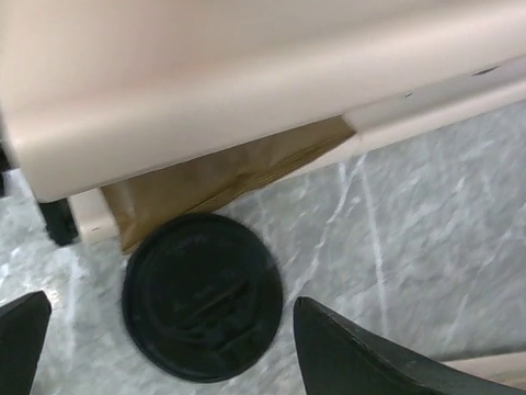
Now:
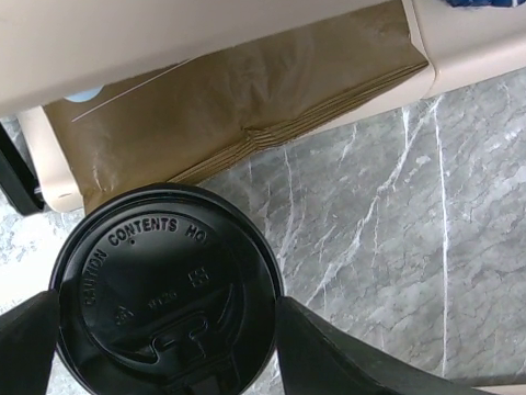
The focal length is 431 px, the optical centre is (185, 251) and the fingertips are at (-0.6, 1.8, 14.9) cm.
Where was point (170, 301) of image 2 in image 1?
[210, 293]
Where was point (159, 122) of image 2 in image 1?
[178, 171]
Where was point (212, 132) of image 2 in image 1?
[215, 178]
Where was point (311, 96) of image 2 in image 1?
[280, 153]
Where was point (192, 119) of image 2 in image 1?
[200, 170]
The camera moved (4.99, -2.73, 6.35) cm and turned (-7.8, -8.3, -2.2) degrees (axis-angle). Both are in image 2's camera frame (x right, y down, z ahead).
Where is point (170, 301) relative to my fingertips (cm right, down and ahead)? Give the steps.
In image 1: (210, 293)
Lens distortion: small
With the camera's turn undone = (210, 293) rotated by (7.8, 8.3, 2.2) degrees = (273, 236)
Disparity in x = 273 - 170 = 103 px
Pixels from centre = 273 - 185 = 88 px
Depth = (focal length × move right - pixels from centre × move ahead) / disparity = (431 × 4.99 - 88 × 6.35) / 103 = (2150.69 - 558.8) / 103 = 1591.89 / 103 = 15.5 cm
Right of the camera = (x - centre x) × depth / focal length = (170 - 185) × 15.5 / 431 = -0.5 cm
Down from the camera = (y - centre y) × depth / focal length = (301 - 251) × 15.5 / 431 = 1.8 cm
Offset = (right, down, depth) - fingertips = (-0.5, 1.8, 15.5) - (-0.6, 1.8, 14.9) = (0.1, 0.0, 0.6) cm
Between the fingers? yes
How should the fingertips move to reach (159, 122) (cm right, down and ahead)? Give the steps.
In image 1: (178, 171)
Lens distortion: small
With the camera's turn undone = (178, 171) rotated by (7.8, 8.3, 2.2) degrees = (246, 108)
Disparity in x = 246 - 159 = 87 px
Pixels from centre = 246 - 185 = 61 px
Depth = (focal length × move right - pixels from centre × move ahead) / disparity = (431 × 4.99 - 61 × 6.35) / 87 = (2150.69 - 387.35) / 87 = 1763.34 / 87 = 20.3 cm
Right of the camera = (x - centre x) × depth / focal length = (159 - 185) × 20.3 / 431 = -1.2 cm
Down from the camera = (y - centre y) × depth / focal length = (122 - 251) × 20.3 / 431 = -6.1 cm
Offset = (right, down, depth) - fingertips = (-1.2, -6.1, 20.3) - (-0.6, 1.8, 14.9) = (-0.6, -7.9, 5.4) cm
Between the fingers? no
